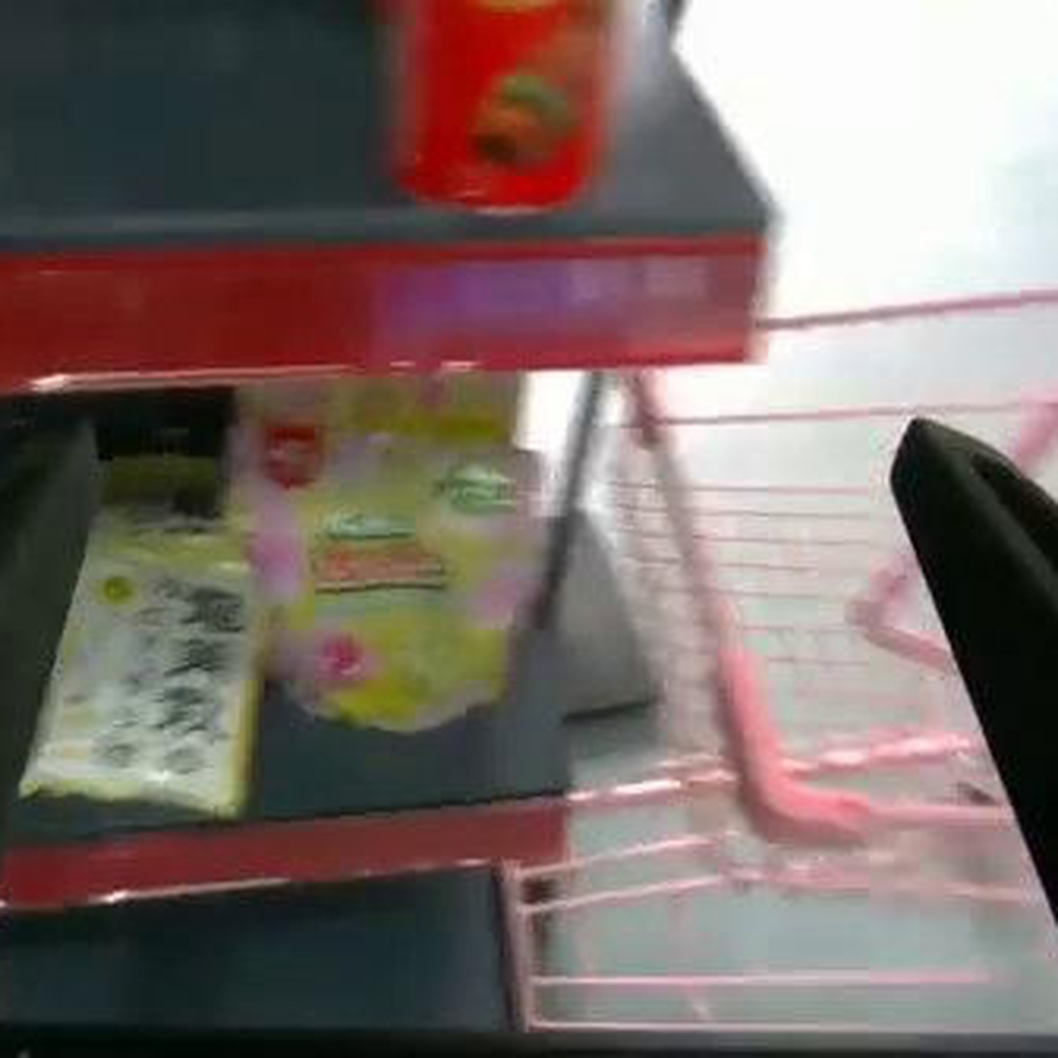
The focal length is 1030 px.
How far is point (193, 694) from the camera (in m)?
0.641
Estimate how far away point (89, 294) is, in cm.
29.8
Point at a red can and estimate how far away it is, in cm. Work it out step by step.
Pixel: (502, 17)
Endpoints: (392, 66), (612, 66)
Size in the image = 612 - 392 = 220 px
True size: about 6.1 cm
Distance = focal length * true size / size in the image = 1030 * 6.1 / 220 = 28.6 cm
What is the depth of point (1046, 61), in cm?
252.7
